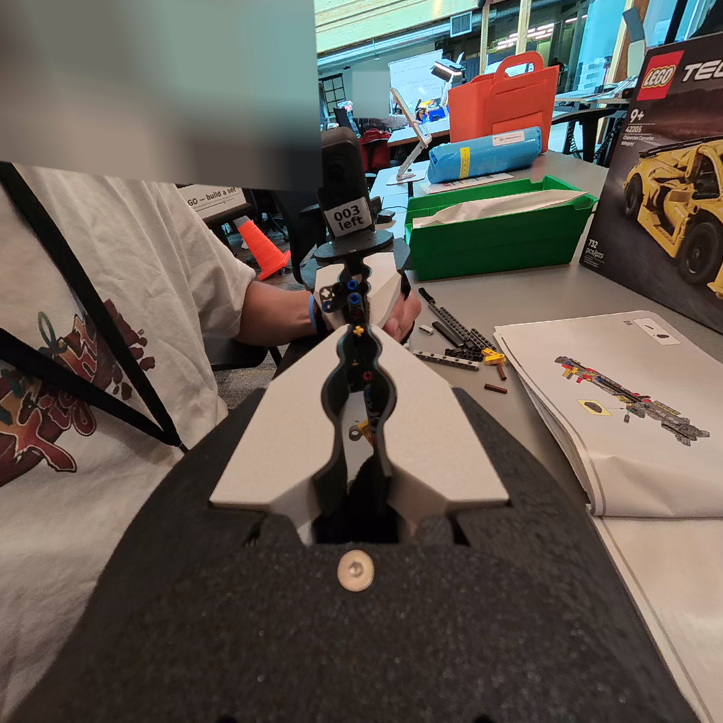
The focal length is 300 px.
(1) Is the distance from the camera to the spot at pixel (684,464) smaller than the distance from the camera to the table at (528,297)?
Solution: Yes.
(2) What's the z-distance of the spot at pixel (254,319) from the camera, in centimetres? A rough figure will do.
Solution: 47 cm.
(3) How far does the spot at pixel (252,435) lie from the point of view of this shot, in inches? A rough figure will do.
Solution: 3 in.
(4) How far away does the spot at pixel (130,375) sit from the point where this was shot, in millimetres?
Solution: 260 mm.
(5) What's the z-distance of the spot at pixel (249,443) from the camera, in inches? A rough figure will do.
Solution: 3 in.
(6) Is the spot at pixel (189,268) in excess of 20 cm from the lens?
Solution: Yes.
